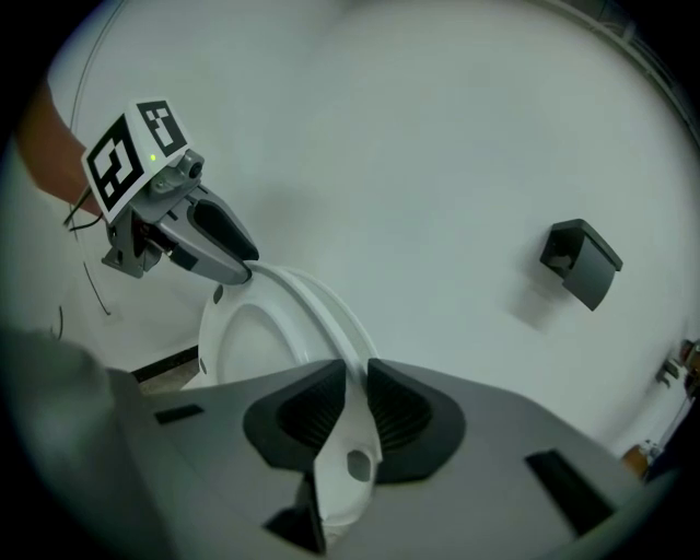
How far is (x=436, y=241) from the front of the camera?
0.353 m

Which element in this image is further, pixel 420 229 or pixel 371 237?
pixel 371 237

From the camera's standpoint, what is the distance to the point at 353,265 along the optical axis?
1.481 ft

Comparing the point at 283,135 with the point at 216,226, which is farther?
the point at 283,135

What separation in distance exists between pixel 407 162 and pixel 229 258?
425mm

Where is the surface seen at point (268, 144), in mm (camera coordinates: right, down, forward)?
(-344, -543, 515)

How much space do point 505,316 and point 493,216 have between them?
236 mm

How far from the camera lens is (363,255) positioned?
43.5cm

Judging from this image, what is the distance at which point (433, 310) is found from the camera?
1.245 ft

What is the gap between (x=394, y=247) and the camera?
398mm

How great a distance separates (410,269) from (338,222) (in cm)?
23.6

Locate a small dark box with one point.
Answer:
[580, 263]

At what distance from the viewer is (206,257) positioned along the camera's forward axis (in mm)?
114

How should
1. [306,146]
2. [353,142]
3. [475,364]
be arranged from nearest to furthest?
[475,364], [353,142], [306,146]

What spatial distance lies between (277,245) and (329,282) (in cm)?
25.4

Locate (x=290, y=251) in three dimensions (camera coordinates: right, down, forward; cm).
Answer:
(-21.7, -9.6, 54.2)

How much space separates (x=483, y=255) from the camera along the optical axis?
31.3 centimetres

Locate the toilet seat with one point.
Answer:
(323,318)

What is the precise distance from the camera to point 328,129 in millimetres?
413
